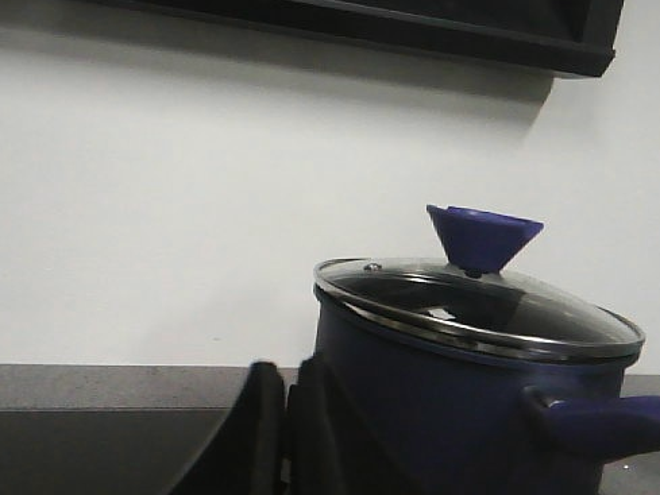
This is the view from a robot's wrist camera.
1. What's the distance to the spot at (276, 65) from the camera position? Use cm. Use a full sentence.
The photo places the spot at (276, 65) at a depth of 57.1 centimeters.
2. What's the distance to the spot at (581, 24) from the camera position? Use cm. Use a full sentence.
The photo places the spot at (581, 24) at a depth of 58.8 centimeters.
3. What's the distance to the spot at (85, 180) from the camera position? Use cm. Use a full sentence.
The photo places the spot at (85, 180) at a depth of 54.3 centimeters.
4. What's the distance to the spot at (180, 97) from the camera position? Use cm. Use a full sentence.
The photo places the spot at (180, 97) at a depth of 55.1 centimeters.
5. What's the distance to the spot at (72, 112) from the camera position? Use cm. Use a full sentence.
The photo places the spot at (72, 112) at a depth of 52.7 centimeters.
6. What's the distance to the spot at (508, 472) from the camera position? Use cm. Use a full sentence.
The photo places the spot at (508, 472) at a depth of 30.3 centimeters.
